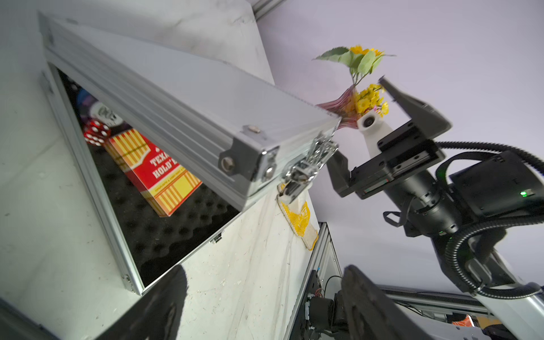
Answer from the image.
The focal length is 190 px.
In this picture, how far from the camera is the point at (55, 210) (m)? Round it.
I'd estimate 0.16 metres.
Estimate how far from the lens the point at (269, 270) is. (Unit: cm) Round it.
Roughly 40 centimetres.
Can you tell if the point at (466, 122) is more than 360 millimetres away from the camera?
Yes.
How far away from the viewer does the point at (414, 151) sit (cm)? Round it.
Roughly 24 centimetres from the viewpoint.
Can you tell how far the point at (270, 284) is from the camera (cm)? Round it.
Close to 39 centimetres.
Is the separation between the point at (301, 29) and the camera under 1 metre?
Yes.
